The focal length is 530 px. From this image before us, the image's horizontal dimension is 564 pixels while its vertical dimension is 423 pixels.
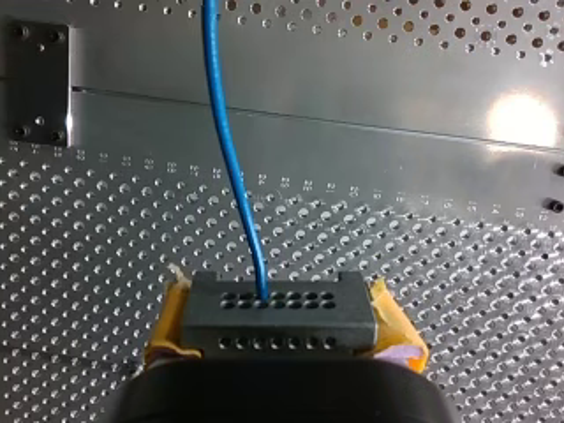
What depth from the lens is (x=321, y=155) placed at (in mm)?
451

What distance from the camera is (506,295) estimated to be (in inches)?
18.72

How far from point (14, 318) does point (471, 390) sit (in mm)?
440

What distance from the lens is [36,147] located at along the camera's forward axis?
18.16 inches

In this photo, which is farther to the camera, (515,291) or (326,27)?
(515,291)

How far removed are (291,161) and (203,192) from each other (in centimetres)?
8.2

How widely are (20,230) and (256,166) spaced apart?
0.741 ft

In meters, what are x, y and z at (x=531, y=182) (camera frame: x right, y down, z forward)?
(0.207, -0.024, 0.448)

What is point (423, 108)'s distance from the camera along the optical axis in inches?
17.19

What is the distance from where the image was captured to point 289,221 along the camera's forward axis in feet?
1.535

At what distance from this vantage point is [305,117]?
445mm

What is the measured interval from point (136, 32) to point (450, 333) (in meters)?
0.378

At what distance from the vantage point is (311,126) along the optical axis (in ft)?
1.458

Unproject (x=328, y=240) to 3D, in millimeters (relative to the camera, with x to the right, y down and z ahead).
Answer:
(41, 26, 469)

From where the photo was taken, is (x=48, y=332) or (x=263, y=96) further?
(x=48, y=332)

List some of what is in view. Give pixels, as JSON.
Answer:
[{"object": "cable", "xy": [235, 168]}]

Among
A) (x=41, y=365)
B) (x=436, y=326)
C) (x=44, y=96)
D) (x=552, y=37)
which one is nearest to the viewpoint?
(x=552, y=37)

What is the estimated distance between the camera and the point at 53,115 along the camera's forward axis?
17.69 inches
